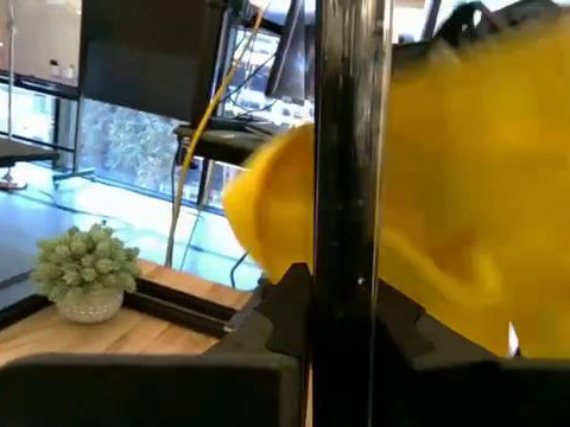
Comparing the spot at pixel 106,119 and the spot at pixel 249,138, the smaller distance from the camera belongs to the spot at pixel 249,138.
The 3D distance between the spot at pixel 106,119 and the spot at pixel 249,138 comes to 2.51 m.
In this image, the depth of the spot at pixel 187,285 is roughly 0.85 m.
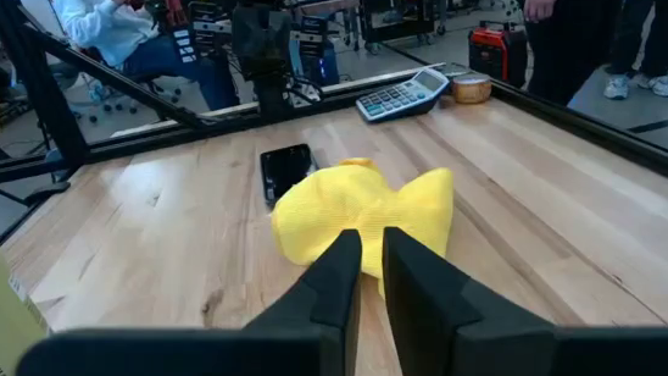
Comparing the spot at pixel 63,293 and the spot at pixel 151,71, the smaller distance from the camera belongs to the spot at pixel 63,293.
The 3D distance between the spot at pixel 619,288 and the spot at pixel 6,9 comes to 0.79 m.
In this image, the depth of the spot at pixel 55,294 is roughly 0.37 m.
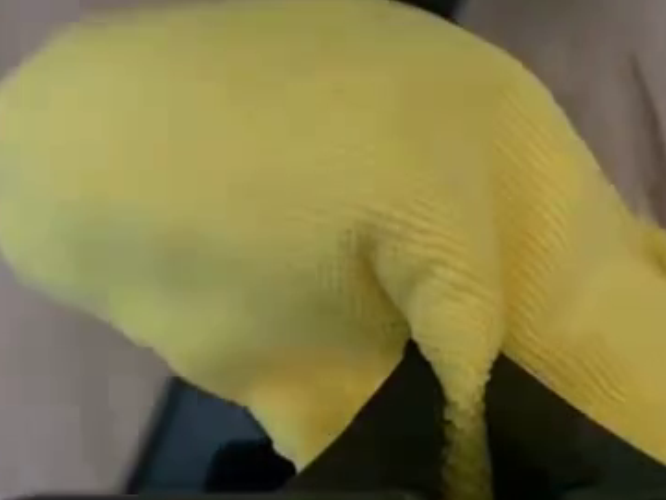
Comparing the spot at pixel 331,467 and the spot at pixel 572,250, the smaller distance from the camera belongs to the spot at pixel 331,467.
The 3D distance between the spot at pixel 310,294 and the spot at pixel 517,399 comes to 0.04 m.
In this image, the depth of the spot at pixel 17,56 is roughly 0.21 m.
